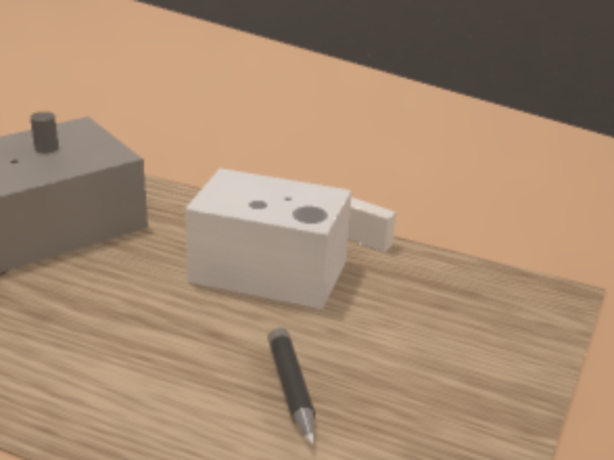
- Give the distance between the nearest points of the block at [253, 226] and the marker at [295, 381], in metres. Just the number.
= 0.040
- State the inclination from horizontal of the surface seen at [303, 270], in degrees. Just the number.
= 90
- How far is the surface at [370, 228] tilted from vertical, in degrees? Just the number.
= 0
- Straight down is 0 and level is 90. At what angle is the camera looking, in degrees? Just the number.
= 60
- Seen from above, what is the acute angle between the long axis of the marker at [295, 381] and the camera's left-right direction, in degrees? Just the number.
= 78
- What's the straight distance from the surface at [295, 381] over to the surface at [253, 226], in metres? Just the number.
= 0.108
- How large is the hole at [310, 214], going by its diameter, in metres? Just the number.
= 0.022
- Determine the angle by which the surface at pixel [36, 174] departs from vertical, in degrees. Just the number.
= 89
